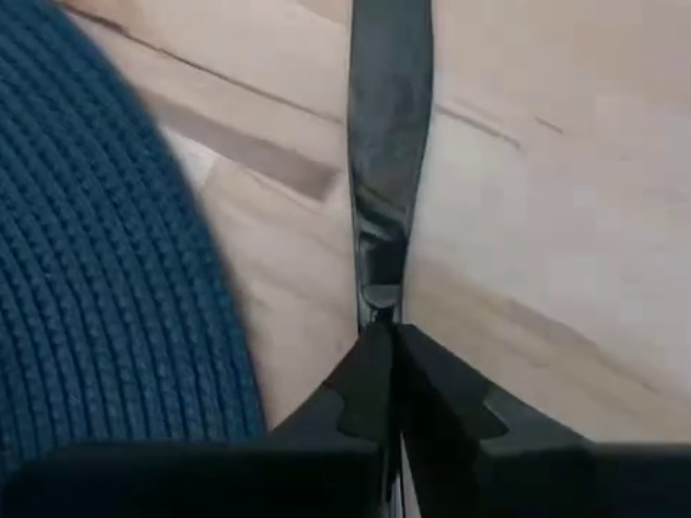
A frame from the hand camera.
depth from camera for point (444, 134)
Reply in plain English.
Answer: 11.5 cm.
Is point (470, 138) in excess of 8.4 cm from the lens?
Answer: yes
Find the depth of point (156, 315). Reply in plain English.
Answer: Looks like 11.8 cm.
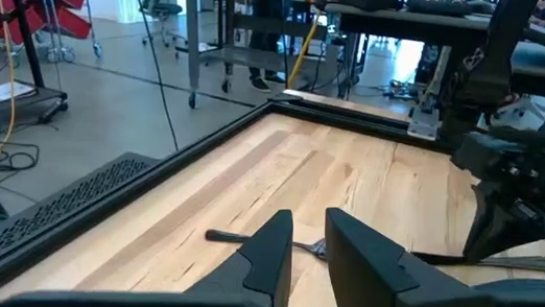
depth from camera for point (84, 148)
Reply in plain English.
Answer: 217.3 cm.
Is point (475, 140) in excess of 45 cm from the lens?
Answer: no
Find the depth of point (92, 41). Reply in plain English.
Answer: Looks like 428.6 cm.
